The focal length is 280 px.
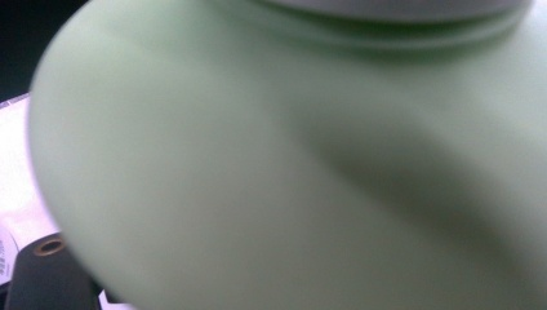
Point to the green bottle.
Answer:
(290, 160)

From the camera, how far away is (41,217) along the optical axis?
0.813ft

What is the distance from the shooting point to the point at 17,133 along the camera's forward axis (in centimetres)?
30.0
